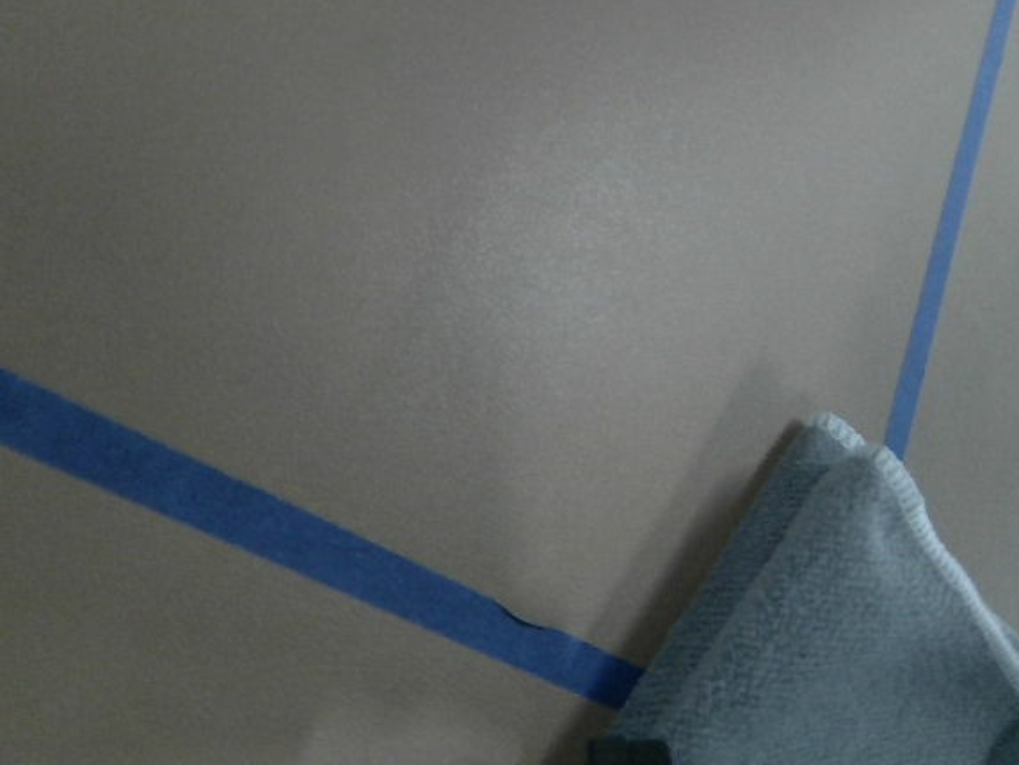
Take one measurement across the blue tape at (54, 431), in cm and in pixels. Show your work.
Physical size ≈ 1.0 cm
Opposite edges: (297, 572), (321, 519)
Apparent size = √((321 − 297)² + (572 − 519)²) = 58 px
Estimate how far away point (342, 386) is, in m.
0.15
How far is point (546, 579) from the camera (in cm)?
17.4
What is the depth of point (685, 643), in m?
0.19
